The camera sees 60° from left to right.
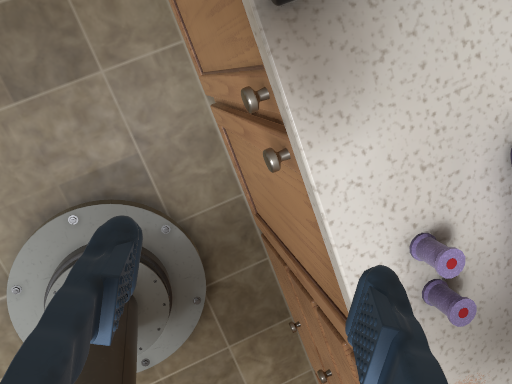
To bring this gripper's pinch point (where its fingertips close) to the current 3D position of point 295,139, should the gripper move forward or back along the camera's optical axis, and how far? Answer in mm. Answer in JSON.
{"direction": "forward", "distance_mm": 244}

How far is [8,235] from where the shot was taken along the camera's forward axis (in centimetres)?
119.1

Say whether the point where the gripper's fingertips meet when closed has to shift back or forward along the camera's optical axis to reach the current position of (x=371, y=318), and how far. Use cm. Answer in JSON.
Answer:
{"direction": "back", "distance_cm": 2.5}

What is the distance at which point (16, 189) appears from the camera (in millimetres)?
1168

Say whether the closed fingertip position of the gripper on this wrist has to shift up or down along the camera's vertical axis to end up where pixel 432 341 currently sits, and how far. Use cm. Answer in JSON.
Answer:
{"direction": "down", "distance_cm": 13.9}

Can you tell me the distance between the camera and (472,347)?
0.529m

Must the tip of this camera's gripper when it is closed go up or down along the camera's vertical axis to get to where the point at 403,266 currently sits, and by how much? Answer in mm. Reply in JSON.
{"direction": "down", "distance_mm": 46}

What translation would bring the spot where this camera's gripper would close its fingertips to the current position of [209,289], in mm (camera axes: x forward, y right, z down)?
(1197, -141, 269)

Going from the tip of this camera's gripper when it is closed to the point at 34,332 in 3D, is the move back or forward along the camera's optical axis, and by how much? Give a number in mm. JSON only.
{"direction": "back", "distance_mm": 69}

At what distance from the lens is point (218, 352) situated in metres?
1.432

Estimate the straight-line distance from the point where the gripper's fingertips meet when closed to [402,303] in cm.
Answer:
5.8

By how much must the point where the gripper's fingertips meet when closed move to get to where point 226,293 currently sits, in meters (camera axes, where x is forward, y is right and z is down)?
(1.214, -0.090, 0.285)

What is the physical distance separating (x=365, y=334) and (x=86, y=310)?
92 millimetres

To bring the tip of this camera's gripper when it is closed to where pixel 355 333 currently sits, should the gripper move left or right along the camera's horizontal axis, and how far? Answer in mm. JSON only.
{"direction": "right", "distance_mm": 41}

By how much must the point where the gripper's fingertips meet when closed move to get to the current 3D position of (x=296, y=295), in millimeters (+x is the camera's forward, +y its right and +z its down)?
(862, 99, 209)

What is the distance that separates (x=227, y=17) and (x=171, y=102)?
659mm

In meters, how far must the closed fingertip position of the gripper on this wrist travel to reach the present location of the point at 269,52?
0.267

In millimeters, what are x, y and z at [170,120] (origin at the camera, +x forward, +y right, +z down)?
(1220, -237, -198)

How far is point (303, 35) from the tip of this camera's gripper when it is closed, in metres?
0.282

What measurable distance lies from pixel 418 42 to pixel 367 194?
0.502ft
